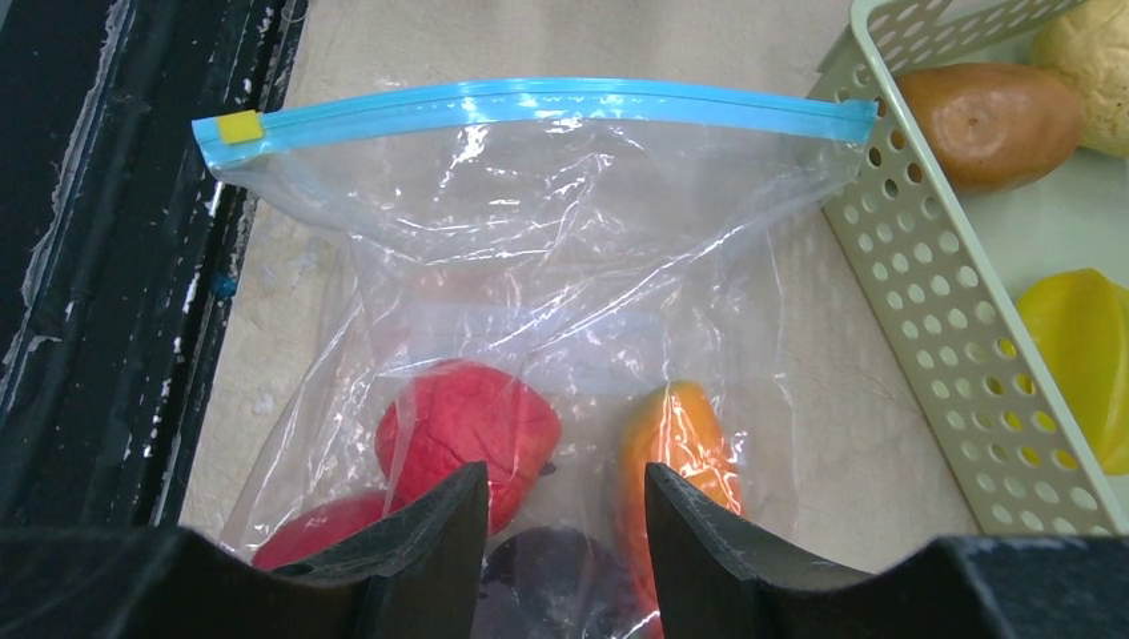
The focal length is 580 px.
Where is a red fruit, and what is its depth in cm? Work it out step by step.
Position in the image: (479, 418)
Edges: (395, 402), (532, 483)
Size in pixels = √((532 - 395)² + (483 - 402)²) = 159 px
Physical size ≈ 5.8 cm
Distance from the camera = focal length · physical size / size in pixels = 580 · 5.8 / 159 = 21.2 cm
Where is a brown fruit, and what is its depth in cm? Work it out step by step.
Position in the image: (997, 113)
Edges: (984, 62), (1004, 187)
Size in pixels = √((1004 - 984)² + (187 - 62)²) = 127 px
Physical size ≈ 5.6 cm
Distance from the camera = focal length · physical size / size in pixels = 580 · 5.6 / 127 = 25.6 cm
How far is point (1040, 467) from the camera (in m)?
0.22
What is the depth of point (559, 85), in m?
0.19
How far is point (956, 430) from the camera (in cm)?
25.8
